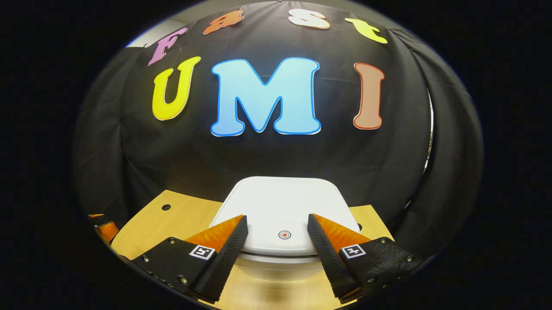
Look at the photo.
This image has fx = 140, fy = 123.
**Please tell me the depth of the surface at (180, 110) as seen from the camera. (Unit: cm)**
38.1 cm

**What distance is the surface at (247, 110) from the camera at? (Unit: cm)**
37.0 cm

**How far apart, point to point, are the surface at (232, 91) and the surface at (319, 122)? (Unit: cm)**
28.3 cm

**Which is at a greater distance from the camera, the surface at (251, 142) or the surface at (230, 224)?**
the surface at (251, 142)

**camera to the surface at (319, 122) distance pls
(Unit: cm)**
39.1 cm

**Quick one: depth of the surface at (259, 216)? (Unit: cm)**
17.7 cm

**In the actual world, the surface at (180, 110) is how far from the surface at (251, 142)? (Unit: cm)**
31.3 cm

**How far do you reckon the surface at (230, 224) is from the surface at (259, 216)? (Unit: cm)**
6.4 cm

